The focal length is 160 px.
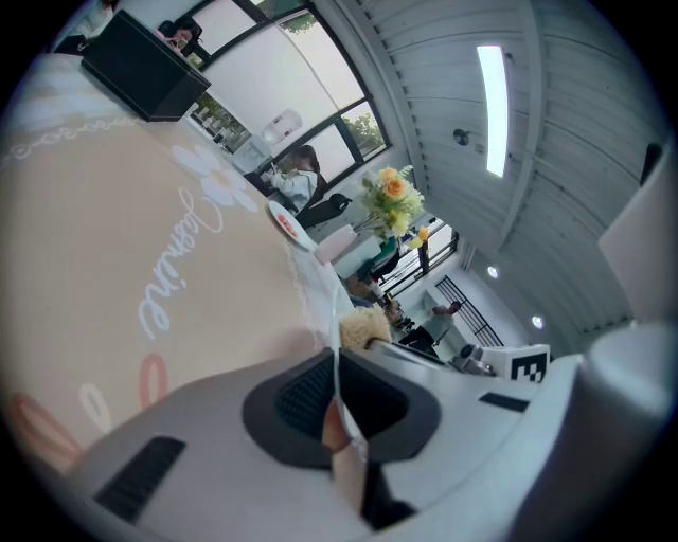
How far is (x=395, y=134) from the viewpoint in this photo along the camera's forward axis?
7.139 feet

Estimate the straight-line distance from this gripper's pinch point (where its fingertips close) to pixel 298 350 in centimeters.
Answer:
6.7

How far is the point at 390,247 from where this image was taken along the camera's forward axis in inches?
124.57

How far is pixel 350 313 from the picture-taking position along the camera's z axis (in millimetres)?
169

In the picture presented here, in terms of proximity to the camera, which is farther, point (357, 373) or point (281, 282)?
point (281, 282)

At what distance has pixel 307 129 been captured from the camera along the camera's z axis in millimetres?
1879

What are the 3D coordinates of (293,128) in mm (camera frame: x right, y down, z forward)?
(-504, -1655, 1487)

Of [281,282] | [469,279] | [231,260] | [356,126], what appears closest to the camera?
[231,260]

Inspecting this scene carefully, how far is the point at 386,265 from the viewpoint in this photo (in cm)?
340.2

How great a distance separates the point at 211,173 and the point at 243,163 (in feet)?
5.915

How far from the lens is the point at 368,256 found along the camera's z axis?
9.961ft

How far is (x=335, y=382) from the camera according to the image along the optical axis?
0.096m

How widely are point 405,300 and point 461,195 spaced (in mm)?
3156

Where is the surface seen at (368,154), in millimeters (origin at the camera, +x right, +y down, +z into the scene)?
(553, -2052, 2460)

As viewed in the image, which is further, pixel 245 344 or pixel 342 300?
pixel 342 300

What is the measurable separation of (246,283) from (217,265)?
32 millimetres

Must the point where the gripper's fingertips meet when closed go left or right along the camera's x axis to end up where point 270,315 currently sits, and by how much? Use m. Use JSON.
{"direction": "left", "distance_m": 0.073}

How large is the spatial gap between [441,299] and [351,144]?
442.0 centimetres

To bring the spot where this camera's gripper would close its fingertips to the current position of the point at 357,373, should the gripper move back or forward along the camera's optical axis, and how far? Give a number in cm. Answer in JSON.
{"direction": "back", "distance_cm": 2.8}

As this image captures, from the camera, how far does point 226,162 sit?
273 millimetres

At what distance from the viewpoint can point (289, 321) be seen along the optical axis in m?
0.168

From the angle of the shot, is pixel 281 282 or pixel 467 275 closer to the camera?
pixel 281 282

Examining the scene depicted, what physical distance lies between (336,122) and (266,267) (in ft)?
9.302

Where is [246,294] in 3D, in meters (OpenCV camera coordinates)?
(-0.084, 0.024, 0.136)

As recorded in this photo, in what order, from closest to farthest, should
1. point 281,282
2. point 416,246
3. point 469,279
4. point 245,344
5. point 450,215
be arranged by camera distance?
point 245,344, point 281,282, point 416,246, point 450,215, point 469,279

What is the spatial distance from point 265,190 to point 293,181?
277mm

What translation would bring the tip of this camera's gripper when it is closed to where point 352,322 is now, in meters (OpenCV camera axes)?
(0.008, 0.002, 0.051)
